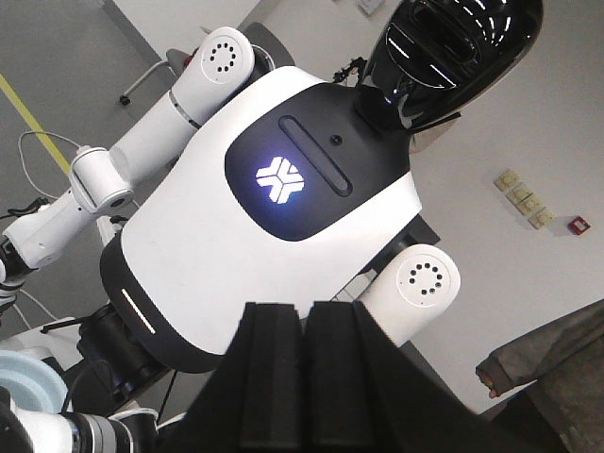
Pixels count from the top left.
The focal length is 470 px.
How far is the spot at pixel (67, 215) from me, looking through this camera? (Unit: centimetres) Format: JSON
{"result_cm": 81.6}
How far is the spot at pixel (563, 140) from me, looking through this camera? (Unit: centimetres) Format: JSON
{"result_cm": 298.8}
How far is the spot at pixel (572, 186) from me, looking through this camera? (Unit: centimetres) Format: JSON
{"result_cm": 299.8}
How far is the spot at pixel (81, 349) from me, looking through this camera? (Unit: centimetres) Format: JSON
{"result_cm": 78.0}
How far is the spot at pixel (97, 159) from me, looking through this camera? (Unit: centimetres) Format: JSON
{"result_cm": 78.7}
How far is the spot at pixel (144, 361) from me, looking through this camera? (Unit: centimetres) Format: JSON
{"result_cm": 76.6}
